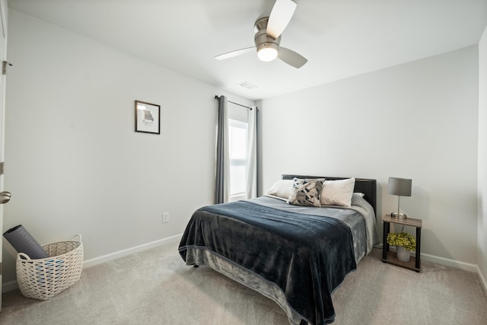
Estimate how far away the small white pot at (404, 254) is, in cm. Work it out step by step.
Edges: (403, 246), (403, 261)
Real span ≈ 17.5 cm
Span in pixels = 261 - 246 = 15 px
Focal length ≈ 220 px
Distance from the camera = focal length · real span / span in pixels = 220 · 17.5 / 15 = 256.7 cm
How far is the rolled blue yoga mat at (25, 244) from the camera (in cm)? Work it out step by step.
Edges: (10, 228), (39, 259)
Real span ≈ 35.3 cm
Span in pixels = √((39 - 10)² + (259 - 228)²) = 42 px
Distance from the camera = focal length · real span / span in pixels = 220 · 35.3 / 42 = 184.9 cm
